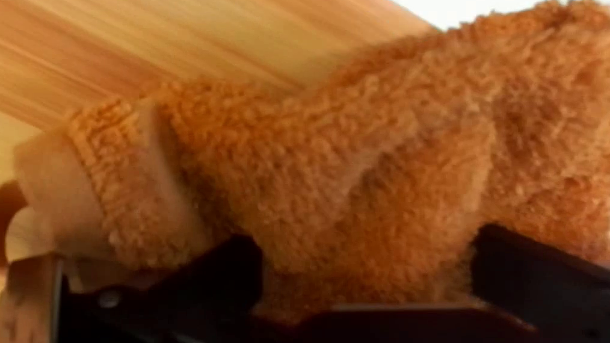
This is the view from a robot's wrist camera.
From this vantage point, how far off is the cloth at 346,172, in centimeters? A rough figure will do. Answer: 12
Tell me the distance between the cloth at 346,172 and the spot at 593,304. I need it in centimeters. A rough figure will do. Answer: 6
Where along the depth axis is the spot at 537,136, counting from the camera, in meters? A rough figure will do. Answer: 0.12
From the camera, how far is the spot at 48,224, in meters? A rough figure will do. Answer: 0.11
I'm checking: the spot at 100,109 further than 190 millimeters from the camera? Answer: no
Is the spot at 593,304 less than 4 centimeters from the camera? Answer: no
